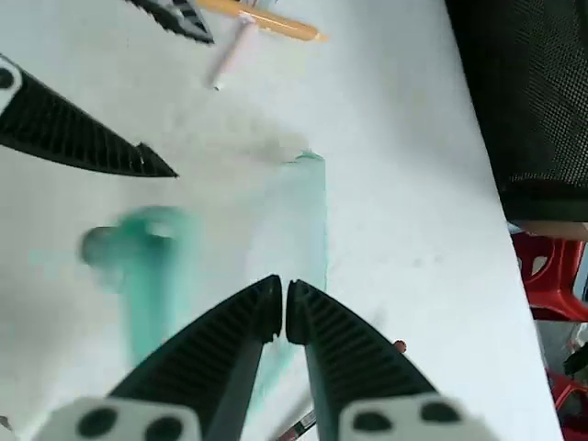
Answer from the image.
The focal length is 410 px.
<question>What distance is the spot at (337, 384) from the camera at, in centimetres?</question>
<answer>approximately 8.8 cm</answer>
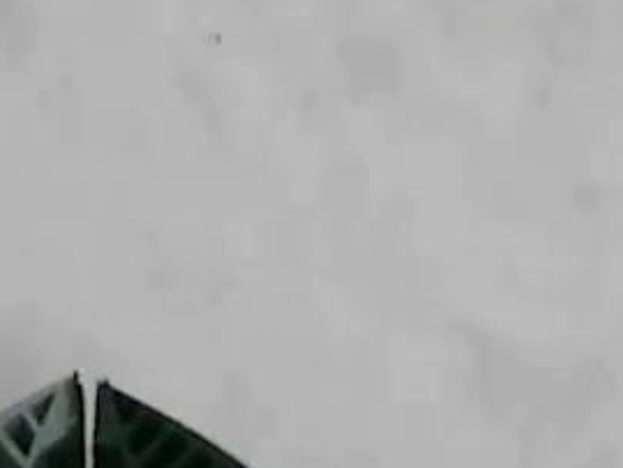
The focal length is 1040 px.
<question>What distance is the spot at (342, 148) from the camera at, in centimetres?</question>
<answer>approximately 14.2 cm</answer>
